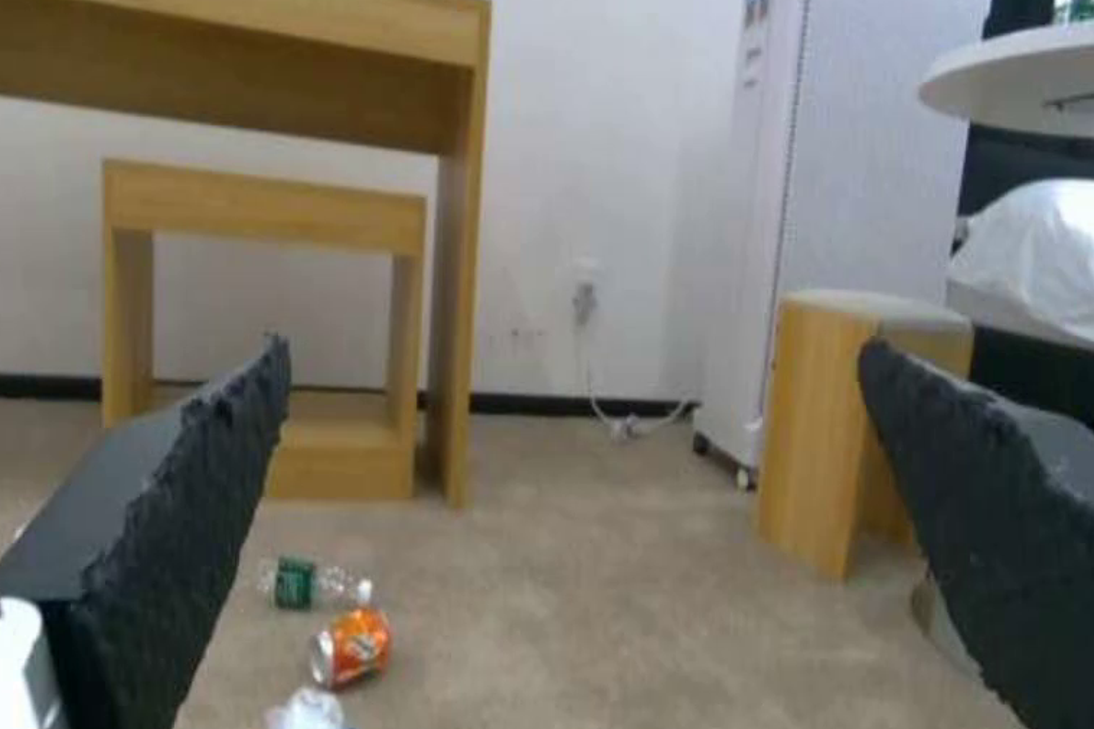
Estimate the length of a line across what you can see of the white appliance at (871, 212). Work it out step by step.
True size ≈ 58.0 cm
Opposite edges: (729, 191), (954, 225)
Size in the image = √((954 − 729)² + (225 − 191)²) = 228 px
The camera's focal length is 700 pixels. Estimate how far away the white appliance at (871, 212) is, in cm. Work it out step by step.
Depth = focal length × true size ÷ size in the image = 700 × 58.0 ÷ 228 = 178.1 cm
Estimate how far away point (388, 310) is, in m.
2.00
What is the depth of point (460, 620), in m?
1.08
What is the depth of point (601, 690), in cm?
96.7
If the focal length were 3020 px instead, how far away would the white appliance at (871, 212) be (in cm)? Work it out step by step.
Depth = focal length × true size ÷ size in the image = 3020 × 58.0 ÷ 228 = 768.2 cm
